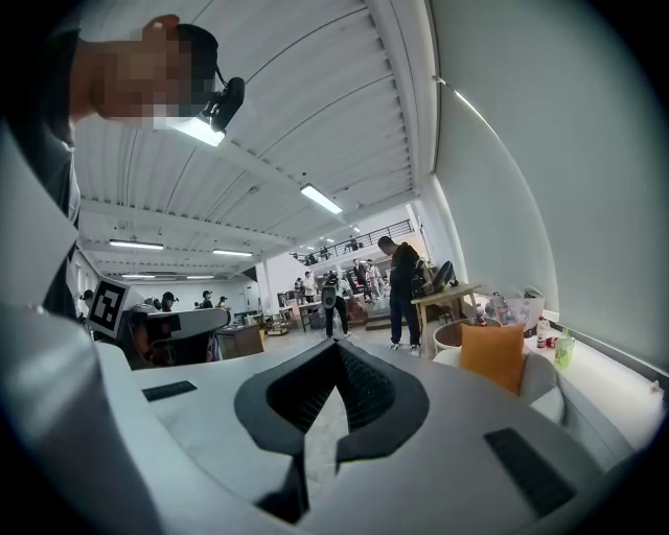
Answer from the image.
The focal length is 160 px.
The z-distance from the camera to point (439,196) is 2.23 meters.
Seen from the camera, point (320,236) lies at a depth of 4.41 meters.
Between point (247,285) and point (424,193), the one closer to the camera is point (424,193).
